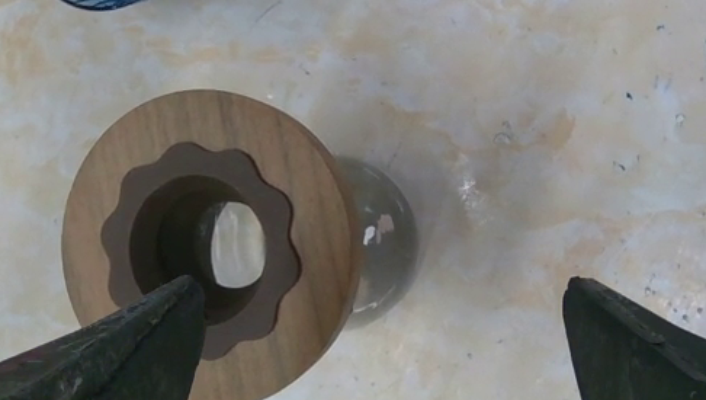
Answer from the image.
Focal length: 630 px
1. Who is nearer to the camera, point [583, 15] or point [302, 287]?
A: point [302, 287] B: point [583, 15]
A
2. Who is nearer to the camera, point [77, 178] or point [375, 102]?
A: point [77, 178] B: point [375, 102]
A
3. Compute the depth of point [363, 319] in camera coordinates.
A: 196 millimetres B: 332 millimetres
B
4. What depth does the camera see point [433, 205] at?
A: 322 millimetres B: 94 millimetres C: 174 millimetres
A
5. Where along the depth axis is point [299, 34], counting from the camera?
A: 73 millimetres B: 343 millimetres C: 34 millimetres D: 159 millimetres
B
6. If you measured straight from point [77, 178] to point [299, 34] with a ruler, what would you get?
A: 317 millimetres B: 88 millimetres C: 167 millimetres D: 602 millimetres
C
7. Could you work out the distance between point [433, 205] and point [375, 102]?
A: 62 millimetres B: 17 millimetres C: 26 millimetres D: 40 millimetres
A
